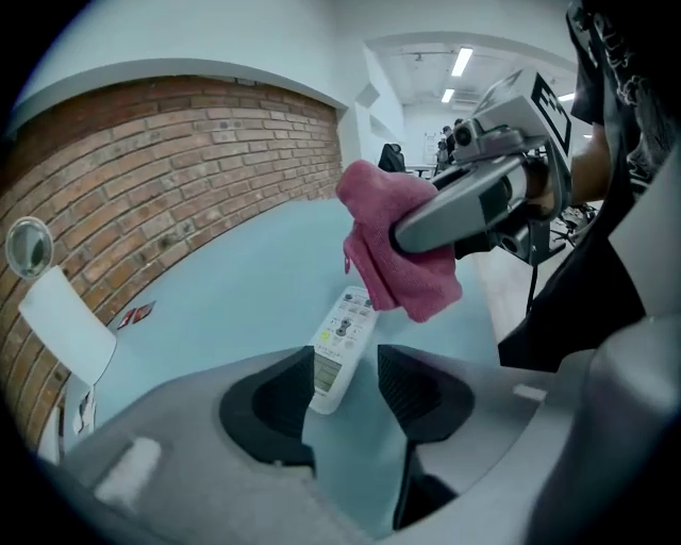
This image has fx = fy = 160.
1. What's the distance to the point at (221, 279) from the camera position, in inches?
11.1 in
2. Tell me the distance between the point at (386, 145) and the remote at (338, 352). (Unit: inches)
108.2 in
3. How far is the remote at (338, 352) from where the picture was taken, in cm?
13.2 cm
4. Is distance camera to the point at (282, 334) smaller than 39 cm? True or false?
true
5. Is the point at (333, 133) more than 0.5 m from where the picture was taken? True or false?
true
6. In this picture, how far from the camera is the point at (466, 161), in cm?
12.2 cm
